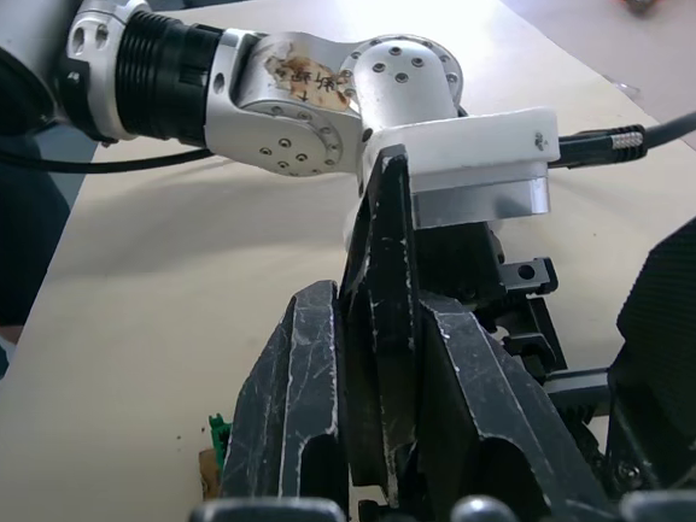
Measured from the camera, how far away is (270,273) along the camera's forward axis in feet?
0.786

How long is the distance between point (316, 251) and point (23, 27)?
158 millimetres

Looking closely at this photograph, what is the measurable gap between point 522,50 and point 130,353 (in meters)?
0.381

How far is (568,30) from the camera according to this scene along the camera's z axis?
421 millimetres

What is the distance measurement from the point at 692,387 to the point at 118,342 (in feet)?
0.691

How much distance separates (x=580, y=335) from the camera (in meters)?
0.192

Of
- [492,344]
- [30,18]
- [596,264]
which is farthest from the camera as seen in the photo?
[596,264]

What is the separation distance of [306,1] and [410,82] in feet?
1.351

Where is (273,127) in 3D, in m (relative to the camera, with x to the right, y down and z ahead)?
(-0.033, -0.059, 0.206)

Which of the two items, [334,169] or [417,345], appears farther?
[334,169]

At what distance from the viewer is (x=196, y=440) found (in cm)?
18.0

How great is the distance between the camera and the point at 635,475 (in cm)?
10.4

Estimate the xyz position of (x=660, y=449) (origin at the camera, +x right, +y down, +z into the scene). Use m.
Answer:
(0.064, 0.039, 0.099)

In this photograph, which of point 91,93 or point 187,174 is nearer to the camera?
point 91,93

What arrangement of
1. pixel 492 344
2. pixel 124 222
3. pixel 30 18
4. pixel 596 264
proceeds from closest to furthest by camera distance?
pixel 492 344, pixel 30 18, pixel 596 264, pixel 124 222

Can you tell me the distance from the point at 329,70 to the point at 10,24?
12.7cm

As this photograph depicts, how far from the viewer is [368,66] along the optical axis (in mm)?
200

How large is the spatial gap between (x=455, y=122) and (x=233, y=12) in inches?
19.57

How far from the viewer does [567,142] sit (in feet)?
0.415

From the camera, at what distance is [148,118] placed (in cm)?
21.0

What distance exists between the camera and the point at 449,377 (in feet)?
0.218

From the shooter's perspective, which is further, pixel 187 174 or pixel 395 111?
pixel 187 174

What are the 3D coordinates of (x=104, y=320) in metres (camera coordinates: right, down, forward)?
(-0.117, 0.028, 0.224)
